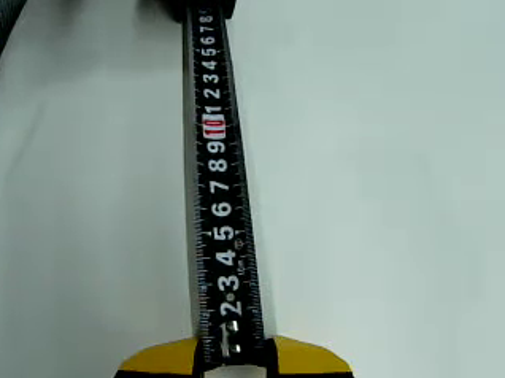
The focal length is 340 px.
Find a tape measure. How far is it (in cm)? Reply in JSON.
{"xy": [229, 327], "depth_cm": 10.7}
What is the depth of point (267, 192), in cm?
15.4
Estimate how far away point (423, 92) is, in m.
0.18
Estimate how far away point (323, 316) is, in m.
0.13
